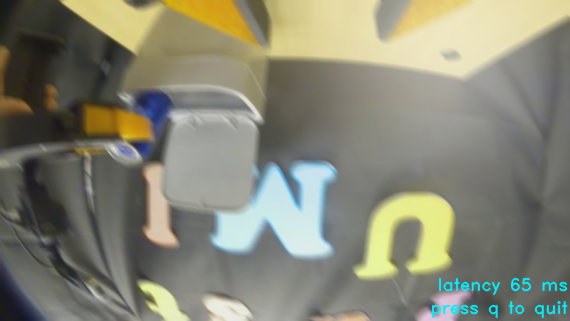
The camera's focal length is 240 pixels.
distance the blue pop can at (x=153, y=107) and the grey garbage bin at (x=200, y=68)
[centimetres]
9.7 cm
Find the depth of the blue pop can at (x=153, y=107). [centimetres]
31.1 cm
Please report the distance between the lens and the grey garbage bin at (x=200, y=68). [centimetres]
29.3 cm
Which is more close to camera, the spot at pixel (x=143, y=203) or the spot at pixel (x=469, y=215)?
the spot at pixel (x=469, y=215)
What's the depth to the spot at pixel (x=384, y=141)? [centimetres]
73.3 cm
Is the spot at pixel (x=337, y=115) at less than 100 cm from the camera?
yep
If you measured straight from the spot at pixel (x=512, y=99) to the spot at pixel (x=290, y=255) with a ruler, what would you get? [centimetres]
118.4 cm
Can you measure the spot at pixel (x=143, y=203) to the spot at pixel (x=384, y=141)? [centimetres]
98.8 cm
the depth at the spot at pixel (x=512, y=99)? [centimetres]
64.1 cm
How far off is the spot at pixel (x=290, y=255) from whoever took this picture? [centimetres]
79.5 cm
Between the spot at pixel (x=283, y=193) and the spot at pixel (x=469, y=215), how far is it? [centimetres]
70.6 cm
